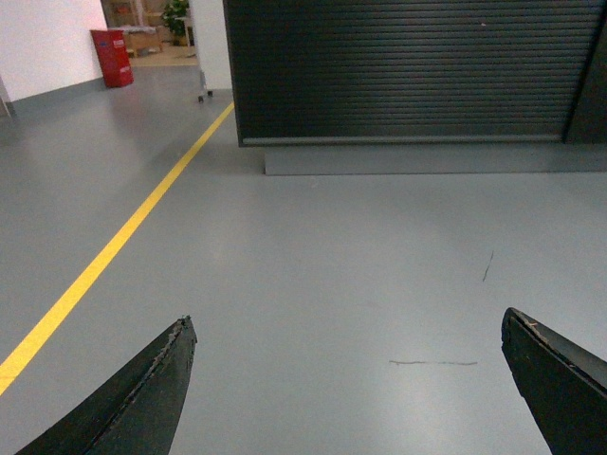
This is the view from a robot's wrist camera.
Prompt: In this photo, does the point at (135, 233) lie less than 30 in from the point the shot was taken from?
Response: No

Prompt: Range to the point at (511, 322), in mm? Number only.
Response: 95

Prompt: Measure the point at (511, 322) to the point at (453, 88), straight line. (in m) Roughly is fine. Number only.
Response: 1.59

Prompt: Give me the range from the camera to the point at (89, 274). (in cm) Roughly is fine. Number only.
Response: 112

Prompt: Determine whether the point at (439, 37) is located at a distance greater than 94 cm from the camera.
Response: Yes

